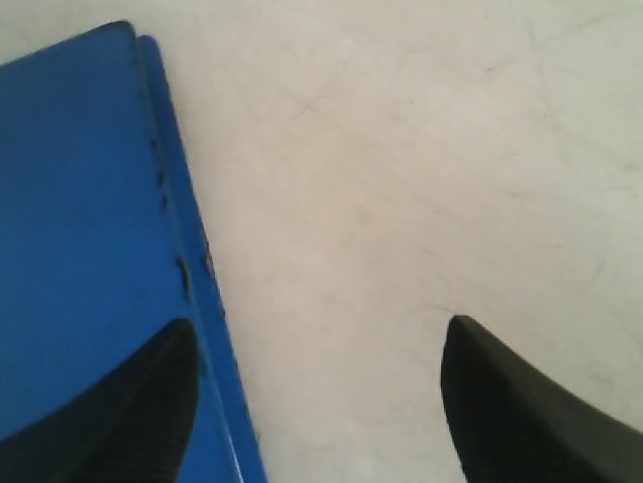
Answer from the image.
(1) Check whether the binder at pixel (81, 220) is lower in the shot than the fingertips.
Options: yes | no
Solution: no
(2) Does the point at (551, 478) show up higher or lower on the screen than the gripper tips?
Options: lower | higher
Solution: lower
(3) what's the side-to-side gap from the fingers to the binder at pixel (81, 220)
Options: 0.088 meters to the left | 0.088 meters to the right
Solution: 0.088 meters to the left
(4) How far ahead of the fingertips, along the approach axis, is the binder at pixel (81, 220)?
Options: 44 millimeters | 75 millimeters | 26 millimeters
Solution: 75 millimeters
